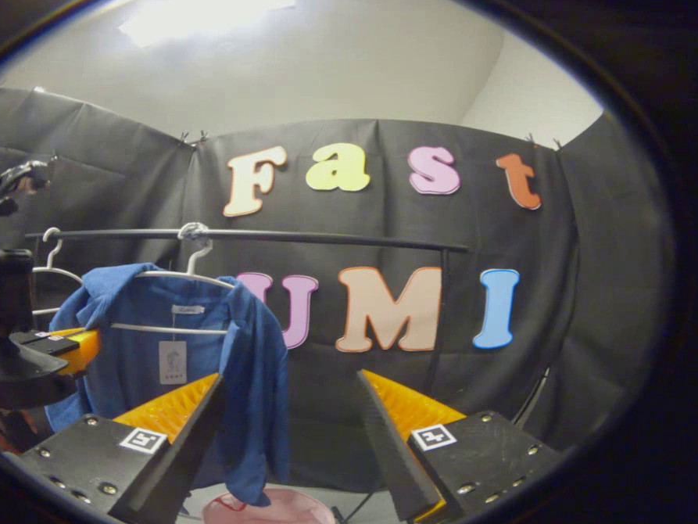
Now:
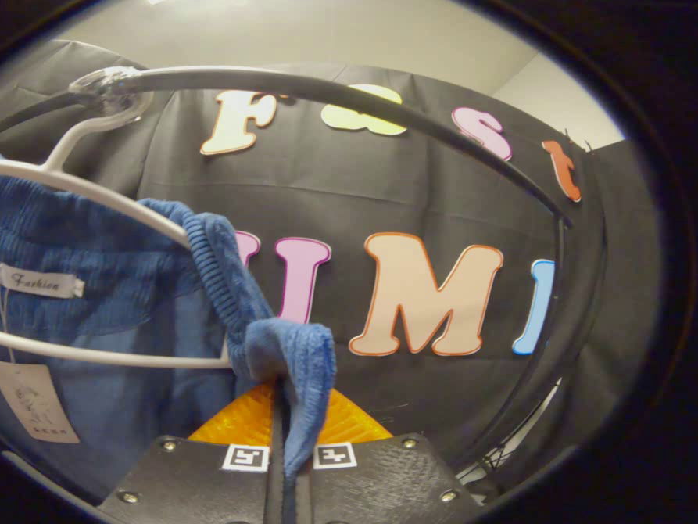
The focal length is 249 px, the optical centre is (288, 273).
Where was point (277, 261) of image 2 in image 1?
[284, 292]
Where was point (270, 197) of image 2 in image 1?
[275, 248]
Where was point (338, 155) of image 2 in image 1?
[319, 212]
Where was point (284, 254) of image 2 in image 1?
[288, 287]
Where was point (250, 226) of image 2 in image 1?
[264, 269]
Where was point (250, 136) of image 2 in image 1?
[258, 201]
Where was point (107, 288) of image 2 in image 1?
[210, 310]
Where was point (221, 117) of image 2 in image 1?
[235, 184]
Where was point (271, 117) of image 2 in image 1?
[271, 185]
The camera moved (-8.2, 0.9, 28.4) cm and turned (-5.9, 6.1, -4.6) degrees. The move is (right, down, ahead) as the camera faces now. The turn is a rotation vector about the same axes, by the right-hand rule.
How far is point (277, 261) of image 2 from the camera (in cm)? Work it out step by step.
In image 1: (284, 292)
Lens distortion: small
Corrected for the turn = (284, 292) rotated by (5.9, -6.1, 4.6) degrees = (257, 265)
Parallax in x = 257 - 277 = -20 px
Pixels from centre = 257 - 288 = -31 px
Depth = (focal length * move right - pixels from centre * move ahead) / parallax = (249 * (-8.2) - (-31) * 28.4) / (-20) = (-2041.8 - (-880.4)) / (-20) = -1161.4 / (-20) = 58.1 cm
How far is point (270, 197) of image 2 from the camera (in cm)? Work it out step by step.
In image 1: (275, 248)
Lens distortion: too large to triangulate
Depth by eye ≈ 58.2 cm
